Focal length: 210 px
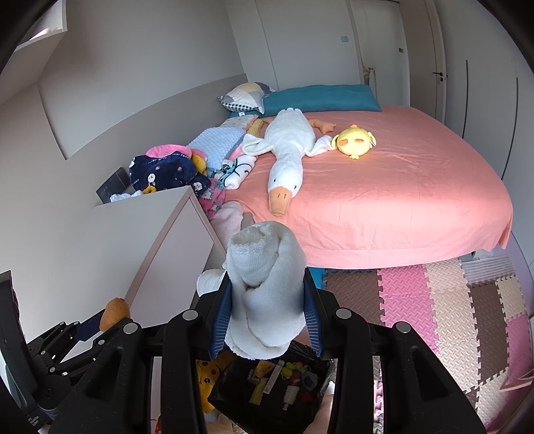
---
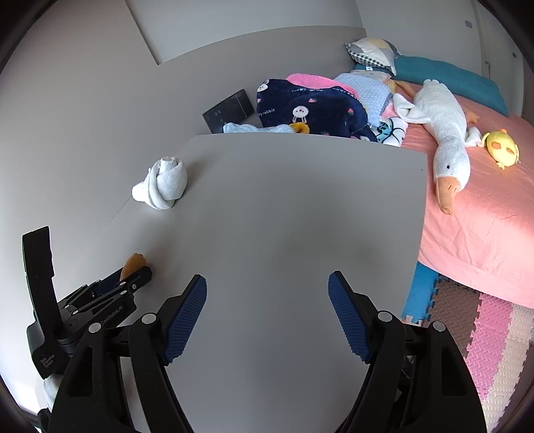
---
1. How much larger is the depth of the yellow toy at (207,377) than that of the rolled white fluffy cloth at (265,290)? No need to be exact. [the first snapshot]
roughly 22 in
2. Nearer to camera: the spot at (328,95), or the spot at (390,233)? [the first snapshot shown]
the spot at (390,233)
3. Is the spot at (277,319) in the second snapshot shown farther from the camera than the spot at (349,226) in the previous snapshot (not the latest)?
no
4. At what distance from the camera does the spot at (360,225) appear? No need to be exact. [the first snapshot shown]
roughly 30 in
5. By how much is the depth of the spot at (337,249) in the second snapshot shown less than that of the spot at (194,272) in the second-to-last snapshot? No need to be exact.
11 in
